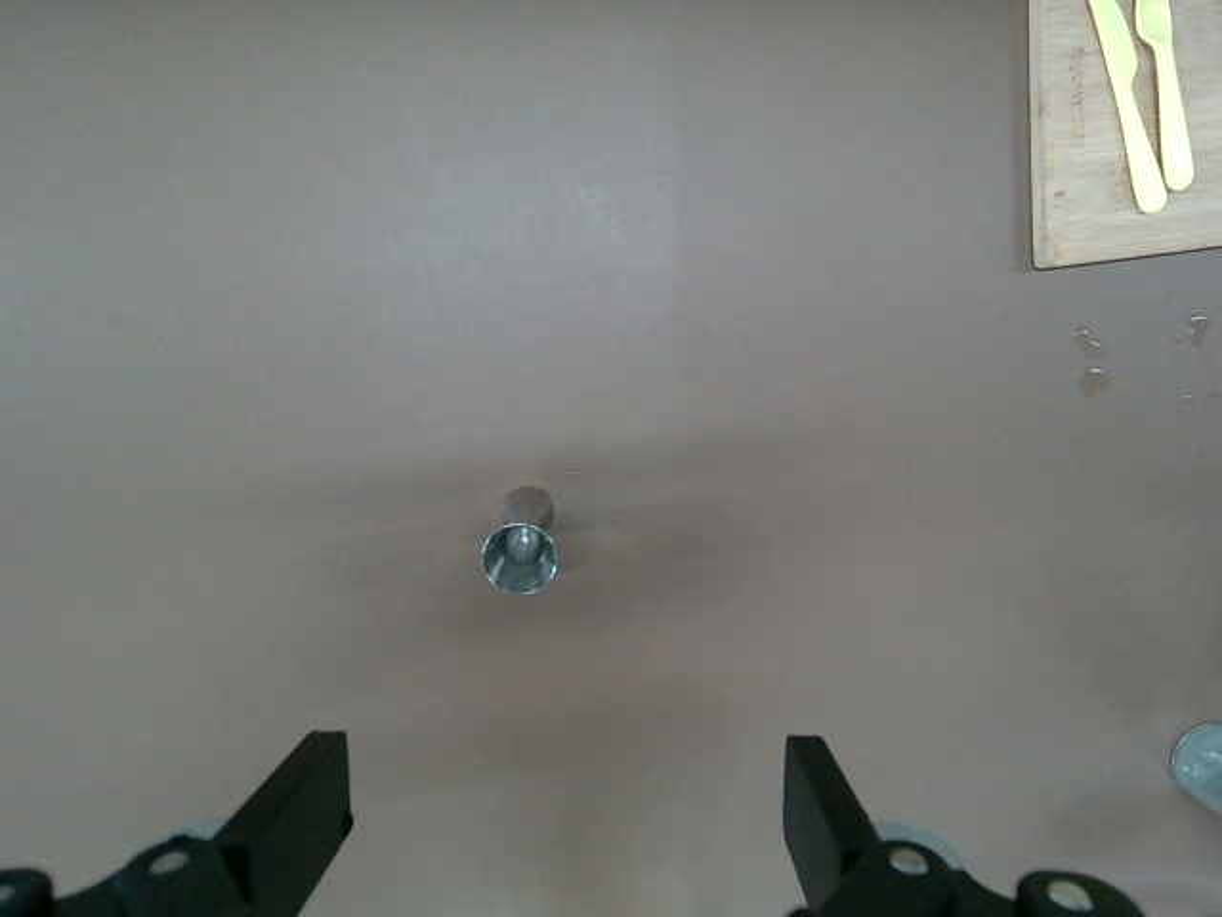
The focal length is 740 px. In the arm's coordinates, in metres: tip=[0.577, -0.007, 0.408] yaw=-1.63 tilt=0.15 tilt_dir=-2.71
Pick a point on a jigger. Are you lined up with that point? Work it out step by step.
Jigger: at (520, 545)
Spot straight below the gripper: (563, 428)
Error right in the picture ≈ -0.034 m
Error up in the picture ≈ -0.079 m
Picture right, in the arm's axes = (cos(yaw), sin(yaw)) = (cos(-1.63), sin(-1.63)) = (-0.059, -0.998)
Picture up, in the arm's axes = (-sin(yaw), cos(yaw)) = (0.998, -0.059)
Move = error right × picture right + error up × picture up = -0.034 × (-0.059, -0.998) + (-0.079) × (0.998, -0.059) = (-0.077, 0.039) m
New position = tip + move = (0.577, -0.007) + (-0.077, 0.039) = (0.500, 0.032) m
Distance to move = √((-0.077)² + 0.039²) = 0.086 m
Lined up (within 0.02 m)? 0.086 ≥ 0.02, so no
